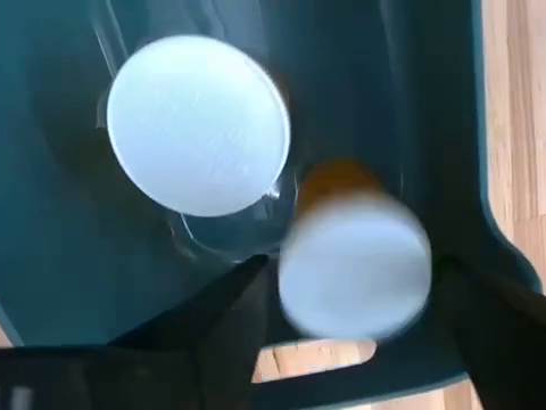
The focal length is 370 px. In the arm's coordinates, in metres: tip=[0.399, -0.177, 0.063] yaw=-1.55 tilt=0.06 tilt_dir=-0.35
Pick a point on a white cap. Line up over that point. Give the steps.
White cap: at (353, 273)
Going straight down, the gripper lands at: (360, 266)
Error right in the image ≈ -0.004 m
Error up in the image ≈ 0.007 m
Image right, in the arm's axes = (cos(yaw), sin(yaw)) = (cos(-1.55), sin(-1.55)) = (0.021, -1.000)
Image up, in the arm's axes = (-sin(yaw), cos(yaw)) = (1.000, 0.021)
Move = error right × image right + error up × image up = -0.004 × (0.021, -1.000) + 0.007 × (1.000, 0.021) = (0.007, 0.004) m
Target = tip + move = (0.399, -0.177) + (0.007, 0.004) = (0.406, -0.173) m
Distance to move = √(0.007² + 0.004²) = 0.008 m
Lined up before the move (within 0.02 m)? 0.008 < 0.02, so yes
